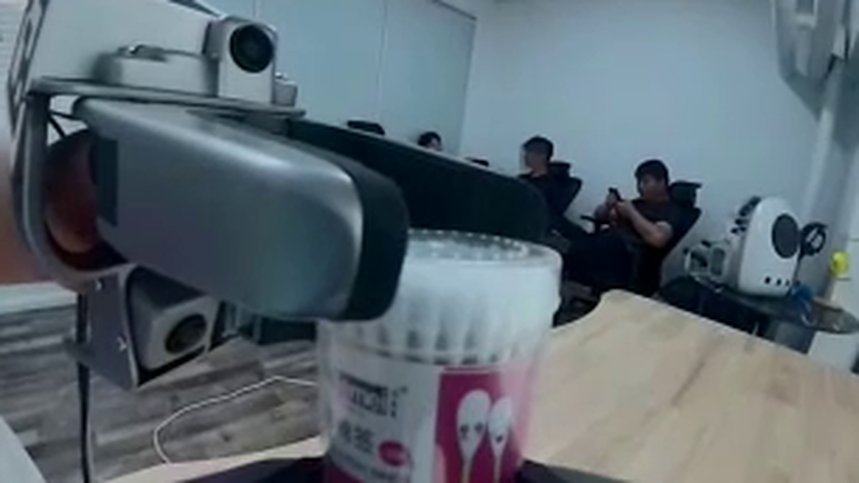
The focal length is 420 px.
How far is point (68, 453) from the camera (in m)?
1.154
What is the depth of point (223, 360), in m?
1.923
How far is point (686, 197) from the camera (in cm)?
259.8
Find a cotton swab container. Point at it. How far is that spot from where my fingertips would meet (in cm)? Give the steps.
Where the fingertips would meet: at (399, 455), depth ≈ 10.7 cm
Cotton swab container: at (422, 388), depth ≈ 7.5 cm
Ahead = object depth - fingertip depth = 7.5 - 10.7 = -3.2 cm
Right of the fingertips ≈ 0.6 cm
Down from the fingertips ≈ -2.9 cm
Total distance = √(ahead² + right² + down²) = √((-3.2)² + 0.6² + (-2.9)²) = 4.4 cm
